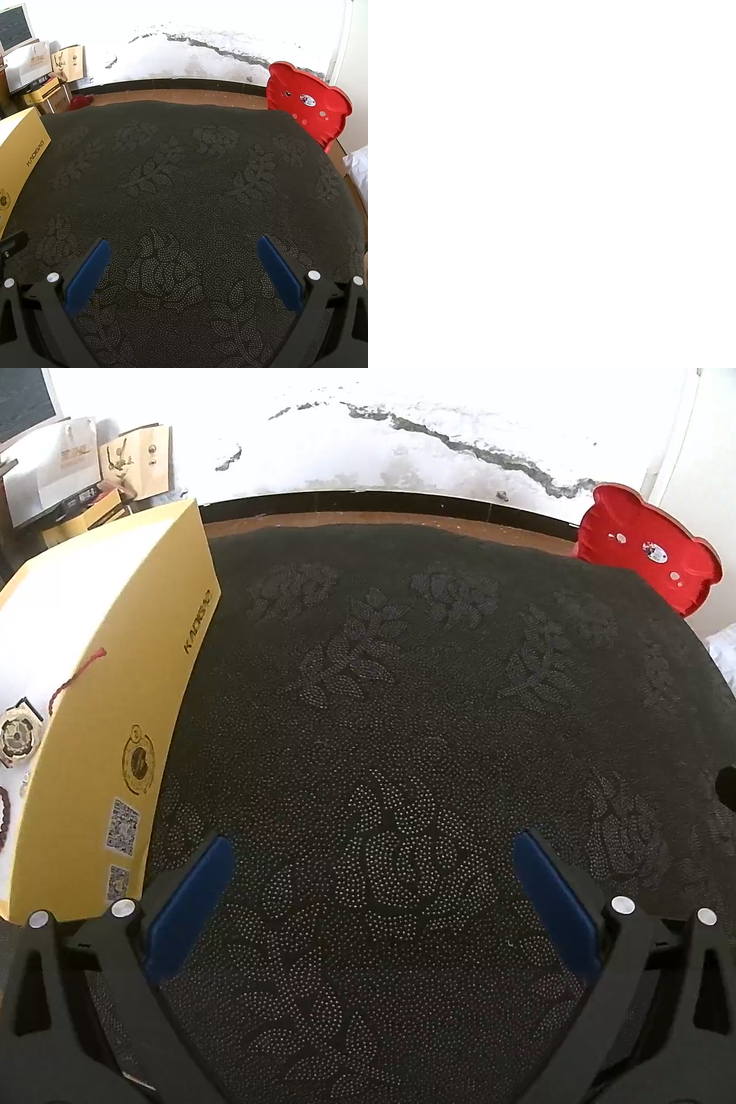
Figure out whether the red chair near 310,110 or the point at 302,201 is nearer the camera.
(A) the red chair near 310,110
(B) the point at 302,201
B
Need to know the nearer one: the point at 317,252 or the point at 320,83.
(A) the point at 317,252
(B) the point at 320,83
A
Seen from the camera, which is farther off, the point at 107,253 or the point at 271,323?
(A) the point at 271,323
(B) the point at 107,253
A
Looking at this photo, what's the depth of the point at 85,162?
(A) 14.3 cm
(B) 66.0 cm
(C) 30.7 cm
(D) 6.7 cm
C
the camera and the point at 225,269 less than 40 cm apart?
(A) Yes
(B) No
A
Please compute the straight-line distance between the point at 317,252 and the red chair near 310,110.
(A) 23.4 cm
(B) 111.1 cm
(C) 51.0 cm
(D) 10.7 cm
C
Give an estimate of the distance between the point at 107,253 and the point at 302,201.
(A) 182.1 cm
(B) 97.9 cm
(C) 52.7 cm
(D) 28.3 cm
D
